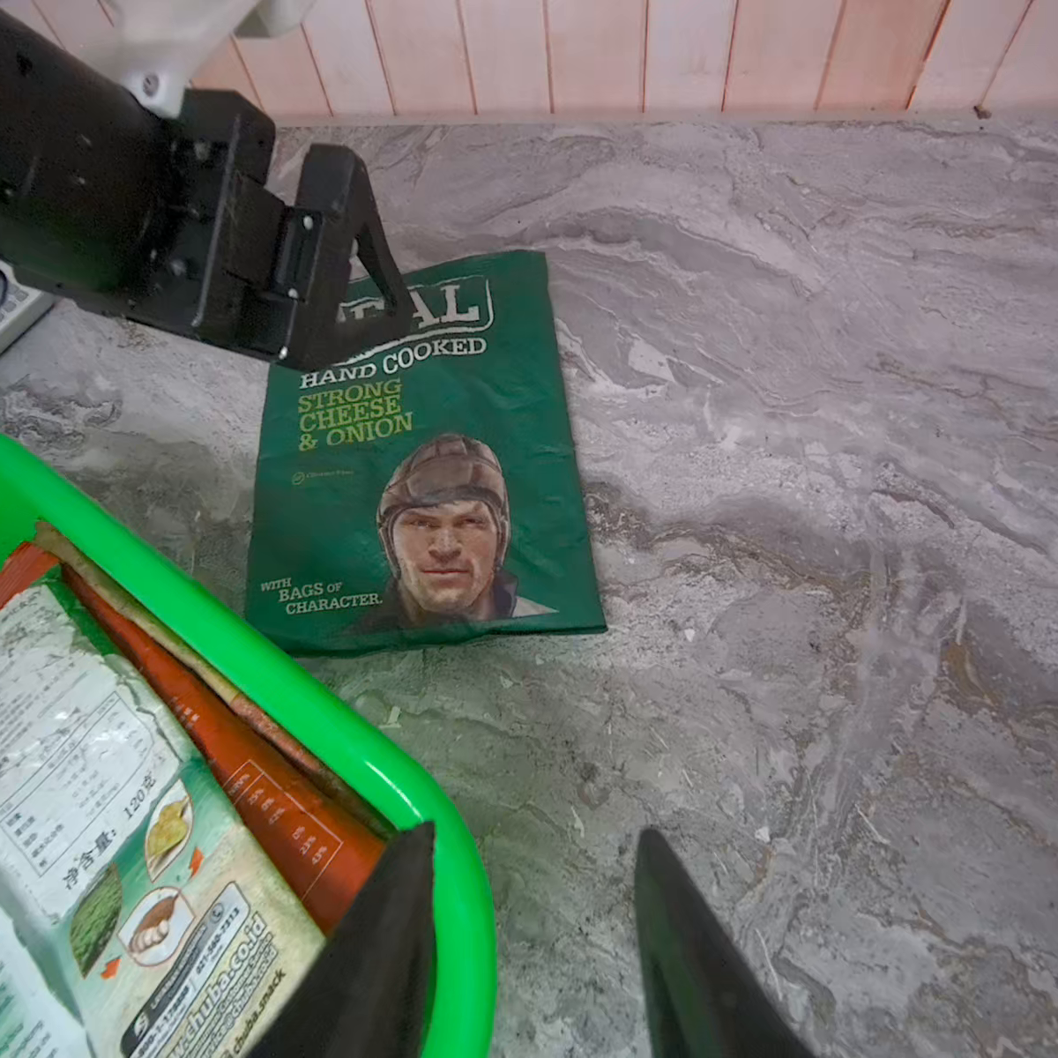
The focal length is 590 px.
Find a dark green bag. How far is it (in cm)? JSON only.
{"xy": [421, 534], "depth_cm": 32.3}
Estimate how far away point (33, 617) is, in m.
0.296
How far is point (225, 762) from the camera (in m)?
0.260
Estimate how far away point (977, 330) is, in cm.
34.2
